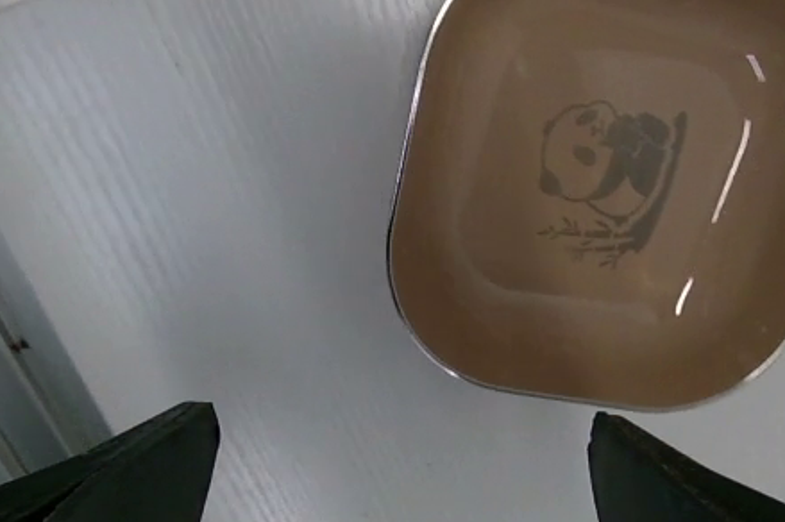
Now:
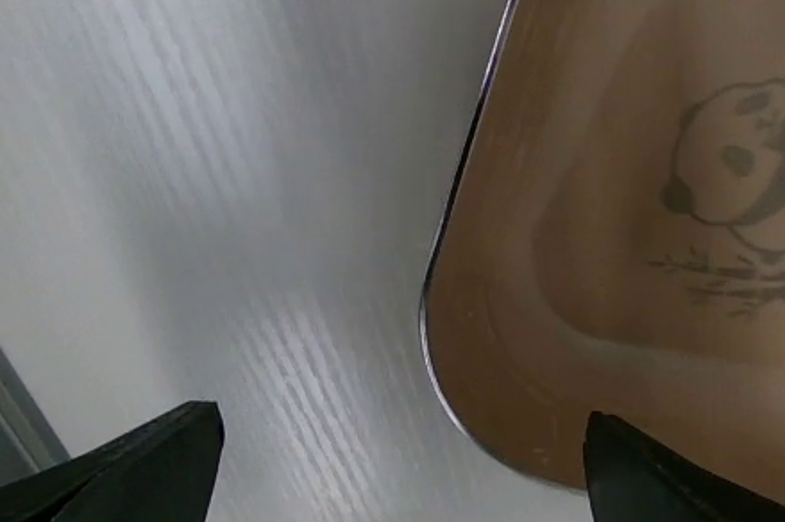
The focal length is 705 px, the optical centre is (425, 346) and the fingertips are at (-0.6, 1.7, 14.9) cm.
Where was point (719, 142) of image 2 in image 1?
[570, 144]
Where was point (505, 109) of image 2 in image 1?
[431, 122]
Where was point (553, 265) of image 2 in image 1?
[474, 239]
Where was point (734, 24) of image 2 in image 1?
[565, 67]
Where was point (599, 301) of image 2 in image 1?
[510, 263]
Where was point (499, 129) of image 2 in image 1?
[429, 133]
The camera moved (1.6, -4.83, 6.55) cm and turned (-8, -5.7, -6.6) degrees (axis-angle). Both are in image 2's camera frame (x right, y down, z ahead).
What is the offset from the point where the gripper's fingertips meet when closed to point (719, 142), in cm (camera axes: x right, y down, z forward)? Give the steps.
Same point in image 1: (570, 144)
Lens distortion: small
With the camera's turn undone = (570, 144) rotated by (8, 5.7, 6.6) degrees = (685, 49)
Parallax in y = 49 - 142 = -93 px
Pixels from centre = 49 - 346 = -297 px
Depth = (focal length · move down - pixels from centre · move ahead) / parallax = (705 · (-4.83) - (-297) · 6.55) / (-93) = (-3405.15 - (-1945.35)) / (-93) = -1459.8 / (-93) = 15.7 cm
Right of the camera = (x - centre x) · depth / focal length = (719 - 425) · 15.7 / 705 = 6.5 cm
Down from the camera = (y - centre y) · depth / focal length = (142 - 346) · 15.7 / 705 = -4.5 cm
Offset = (right, down, depth) - fingertips = (6.5, -4.5, 15.7) - (-0.6, 1.7, 14.9) = (7.1, -6.2, 0.8) cm
Is that point where the fingertips would close? no
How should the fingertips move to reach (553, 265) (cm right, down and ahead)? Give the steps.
Same point in image 1: (474, 239)
Lens distortion: small
With the camera's turn undone = (474, 239) rotated by (8, 5.7, 6.6) degrees = (566, 144)
Parallax in y = 144 - 265 = -121 px
Pixels from centre = 144 - 346 = -202 px
Depth = (focal length · move down - pixels from centre · move ahead) / parallax = (705 · (-4.83) - (-202) · 6.55) / (-121) = (-3405.15 - (-1323.1)) / (-121) = -2082.05 / (-121) = 17.2 cm
Right of the camera = (x - centre x) · depth / focal length = (553 - 425) · 17.2 / 705 = 3.1 cm
Down from the camera = (y - centre y) · depth / focal length = (265 - 346) · 17.2 / 705 = -2.0 cm
Offset = (right, down, depth) - fingertips = (3.1, -2.0, 17.2) - (-0.6, 1.7, 14.9) = (3.7, -3.7, 2.3) cm
Is that point where the fingertips would close? no
